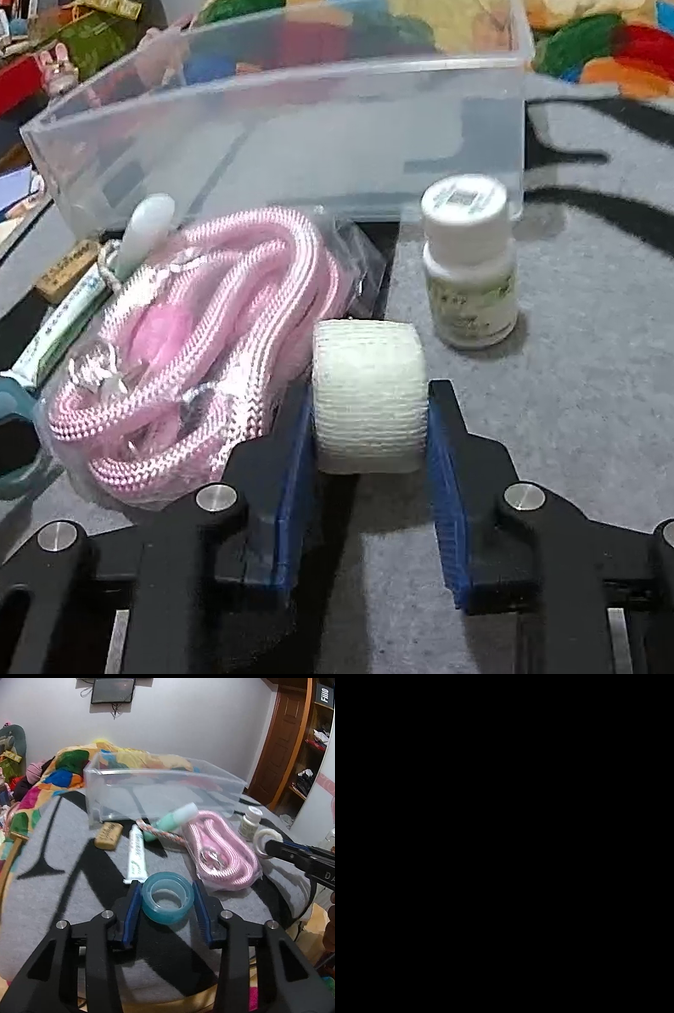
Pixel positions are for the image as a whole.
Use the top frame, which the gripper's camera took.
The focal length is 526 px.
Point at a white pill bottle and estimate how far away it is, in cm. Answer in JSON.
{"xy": [469, 263], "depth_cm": 14.6}
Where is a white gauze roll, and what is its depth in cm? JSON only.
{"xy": [369, 396], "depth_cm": 11.4}
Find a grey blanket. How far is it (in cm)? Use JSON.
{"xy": [671, 301], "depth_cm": 15.8}
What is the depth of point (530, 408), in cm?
14.3
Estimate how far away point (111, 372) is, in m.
0.151
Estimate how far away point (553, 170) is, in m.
0.235
